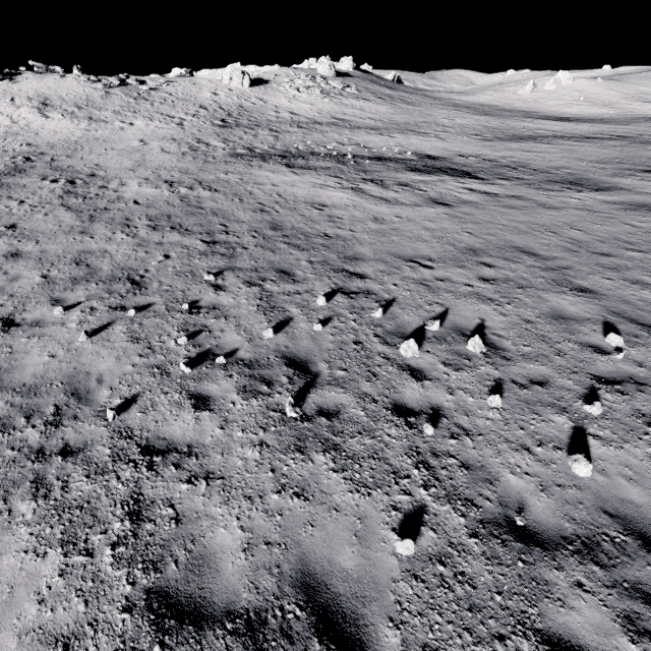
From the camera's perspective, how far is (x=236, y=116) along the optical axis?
122 ft

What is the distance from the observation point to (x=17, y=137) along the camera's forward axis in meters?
27.1

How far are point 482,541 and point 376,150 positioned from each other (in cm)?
2868

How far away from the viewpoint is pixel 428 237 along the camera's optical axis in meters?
12.1

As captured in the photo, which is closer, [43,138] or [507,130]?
[43,138]

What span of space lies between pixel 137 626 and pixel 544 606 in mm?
4412

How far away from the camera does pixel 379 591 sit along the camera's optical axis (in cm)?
369

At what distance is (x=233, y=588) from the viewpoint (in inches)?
147

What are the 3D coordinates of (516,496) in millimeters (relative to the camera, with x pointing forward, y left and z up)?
(4527, -2653, -2384)

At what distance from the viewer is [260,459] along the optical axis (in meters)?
4.99

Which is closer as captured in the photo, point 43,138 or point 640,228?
point 640,228

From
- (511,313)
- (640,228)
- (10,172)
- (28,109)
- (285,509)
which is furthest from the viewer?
(28,109)

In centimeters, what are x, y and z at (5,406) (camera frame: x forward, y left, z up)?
(583, 573, -145)

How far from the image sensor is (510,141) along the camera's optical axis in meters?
29.8

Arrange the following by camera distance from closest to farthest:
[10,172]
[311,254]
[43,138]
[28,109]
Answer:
[311,254] < [10,172] < [43,138] < [28,109]

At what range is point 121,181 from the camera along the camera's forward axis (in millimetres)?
18078

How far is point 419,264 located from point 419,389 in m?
5.31

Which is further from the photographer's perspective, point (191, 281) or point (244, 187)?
point (244, 187)

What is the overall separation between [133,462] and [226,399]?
1655 millimetres

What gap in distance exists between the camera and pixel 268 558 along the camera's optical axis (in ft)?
13.0

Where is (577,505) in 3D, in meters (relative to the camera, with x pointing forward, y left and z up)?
(4.44, -3.43, -2.45)

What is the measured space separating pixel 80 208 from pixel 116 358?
1167cm

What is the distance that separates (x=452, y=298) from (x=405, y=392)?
149 inches
